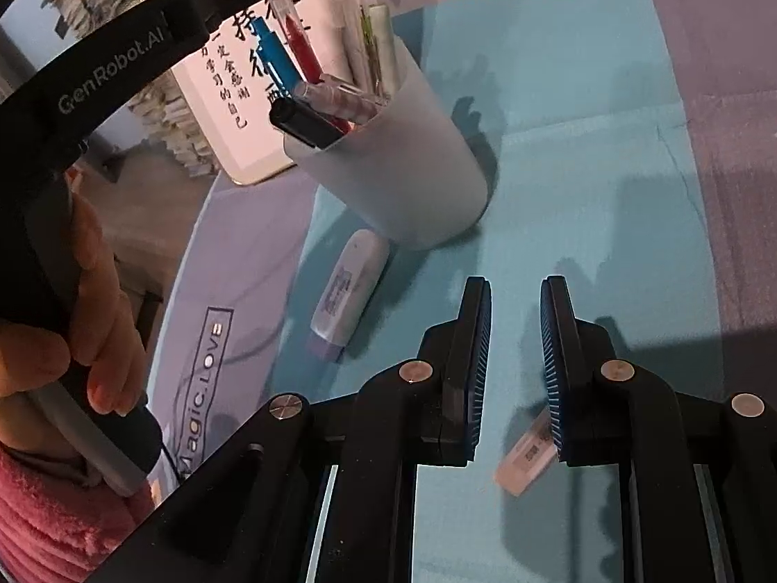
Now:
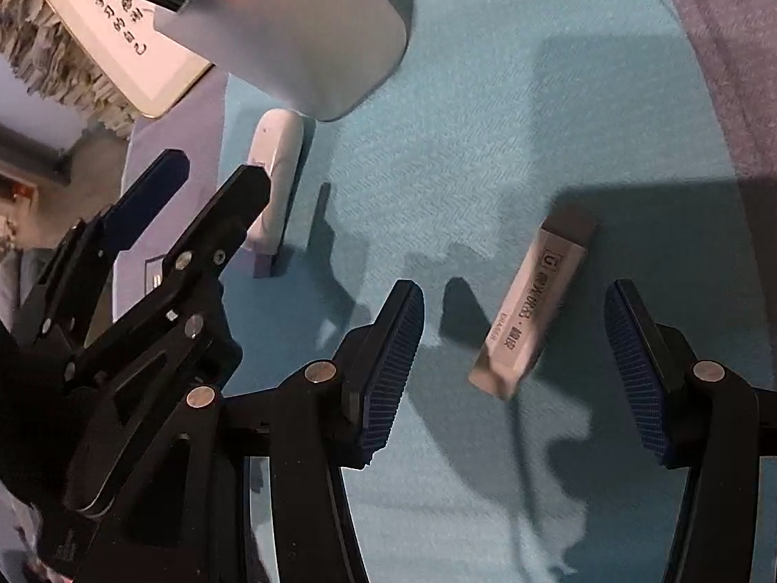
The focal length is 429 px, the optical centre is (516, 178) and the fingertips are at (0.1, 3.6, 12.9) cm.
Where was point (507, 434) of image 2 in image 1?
[515, 521]
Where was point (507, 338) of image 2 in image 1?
[527, 452]
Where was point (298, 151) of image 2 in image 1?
[382, 268]
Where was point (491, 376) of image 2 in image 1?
[510, 478]
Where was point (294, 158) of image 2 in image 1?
[376, 274]
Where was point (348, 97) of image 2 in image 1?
[433, 236]
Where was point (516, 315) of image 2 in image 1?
[537, 437]
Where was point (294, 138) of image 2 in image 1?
[380, 258]
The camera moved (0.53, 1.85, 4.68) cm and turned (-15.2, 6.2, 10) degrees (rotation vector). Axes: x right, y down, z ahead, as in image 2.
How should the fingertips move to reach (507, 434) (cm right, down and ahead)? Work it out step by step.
In image 1: (515, 521)
Lens distortion: too large to triangulate
Depth: about 12.4 cm
Right of the camera: about -0.3 cm
Down from the camera: about 8.5 cm
Offset = (right, down, depth) - fingertips = (-0.3, 8.5, 12.4) - (0.1, 3.6, 12.9) = (-0.4, 4.9, -0.5) cm
Between the fingers? no
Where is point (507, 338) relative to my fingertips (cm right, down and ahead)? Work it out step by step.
In image 1: (527, 452)
Lens distortion: too large to triangulate
Depth: about 12.6 cm
Right of the camera: about -0.3 cm
Down from the camera: about 5.0 cm
Offset = (right, down, depth) - fingertips = (-0.3, 5.0, 12.6) - (0.1, 3.6, 12.9) = (-0.4, 1.4, -0.3) cm
Between the fingers? maybe
